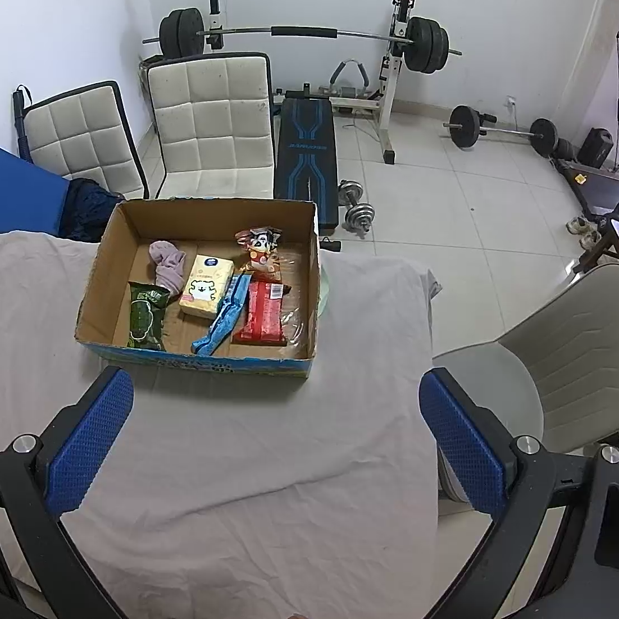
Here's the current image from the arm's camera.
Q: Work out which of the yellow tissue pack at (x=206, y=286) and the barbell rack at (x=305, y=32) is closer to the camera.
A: the yellow tissue pack
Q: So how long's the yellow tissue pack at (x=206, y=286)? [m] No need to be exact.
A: approximately 0.10 m
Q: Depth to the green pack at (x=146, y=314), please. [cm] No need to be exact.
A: approximately 50 cm
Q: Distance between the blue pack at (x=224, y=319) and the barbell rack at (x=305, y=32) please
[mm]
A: approximately 1631 mm
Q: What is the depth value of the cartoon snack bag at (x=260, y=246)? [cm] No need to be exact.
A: approximately 55 cm
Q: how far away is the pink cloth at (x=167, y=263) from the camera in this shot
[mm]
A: approximately 549 mm
